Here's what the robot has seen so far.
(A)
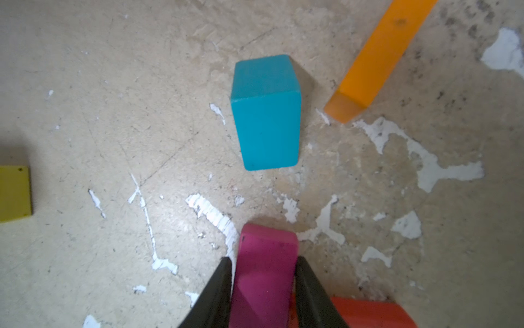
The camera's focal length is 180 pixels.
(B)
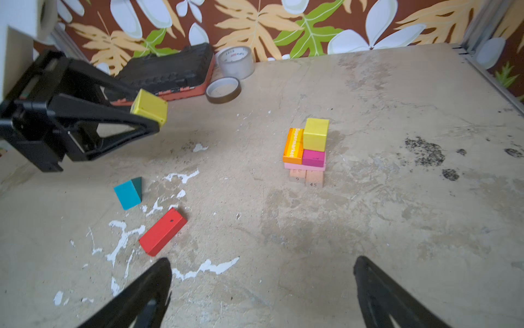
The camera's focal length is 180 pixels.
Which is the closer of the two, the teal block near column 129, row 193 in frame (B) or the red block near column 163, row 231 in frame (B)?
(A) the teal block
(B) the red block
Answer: (B) the red block
